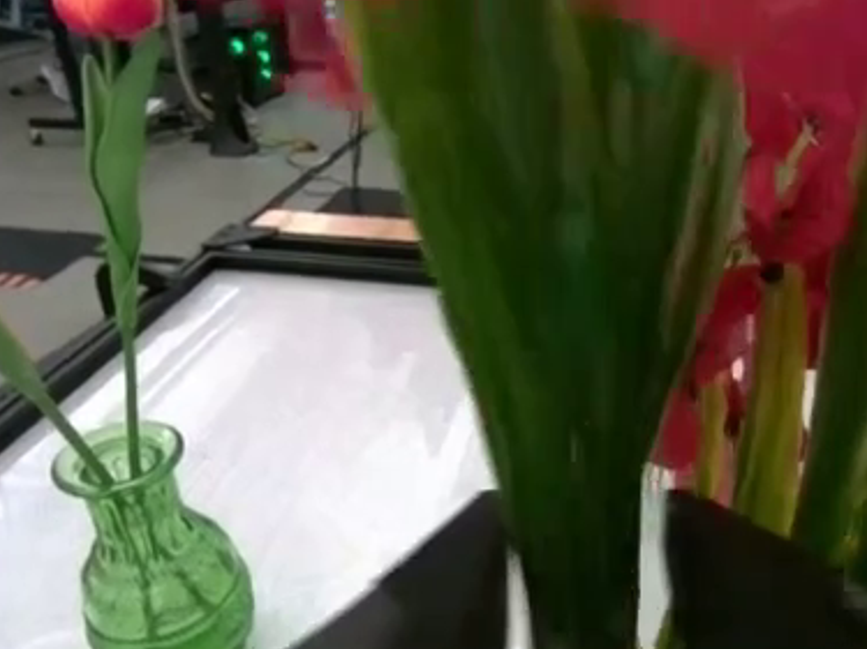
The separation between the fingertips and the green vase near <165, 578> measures 27.6 cm.
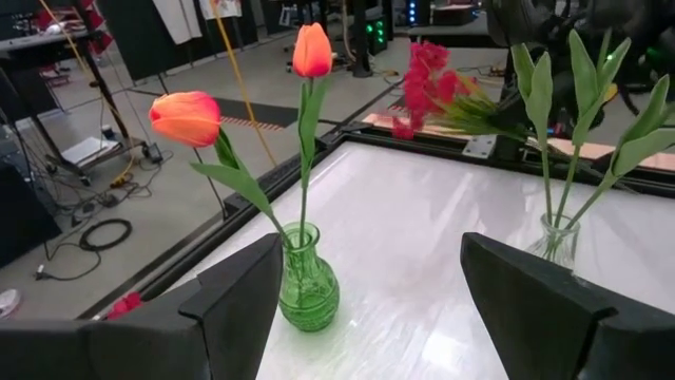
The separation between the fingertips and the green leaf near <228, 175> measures 17.9 cm.
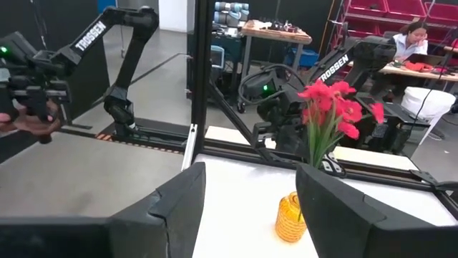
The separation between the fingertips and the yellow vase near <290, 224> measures 41.4 cm.
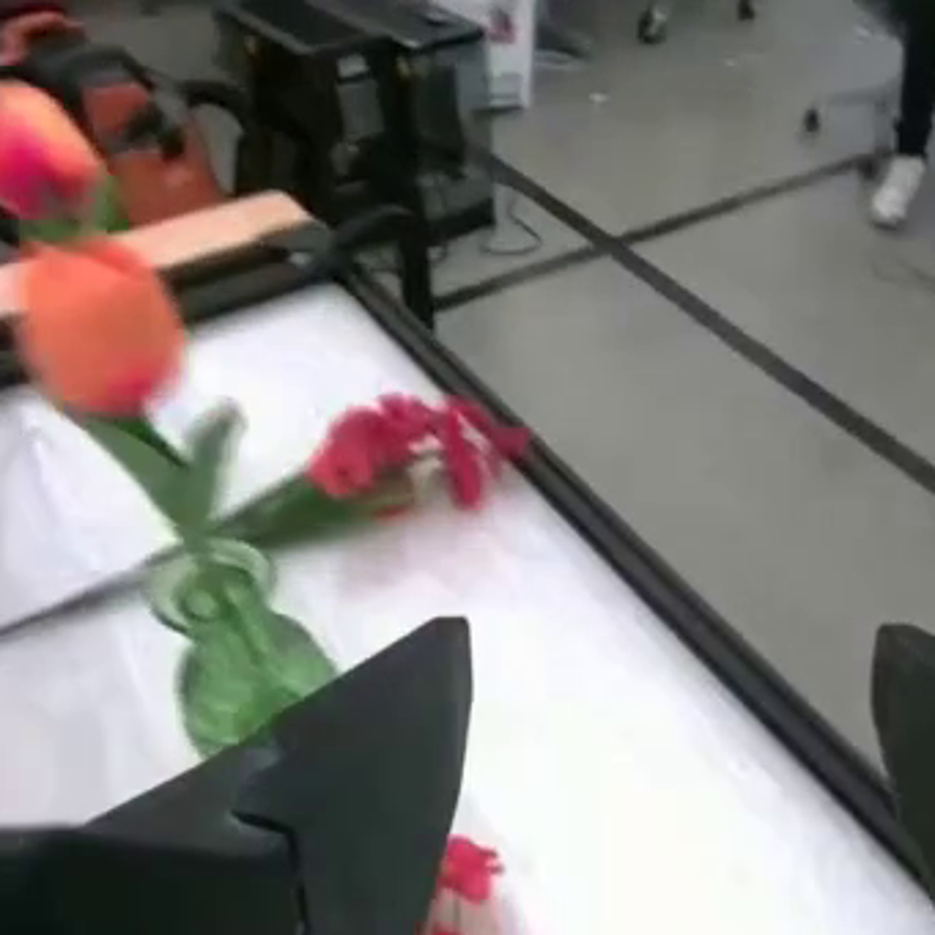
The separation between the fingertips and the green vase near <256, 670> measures 33.2 cm.
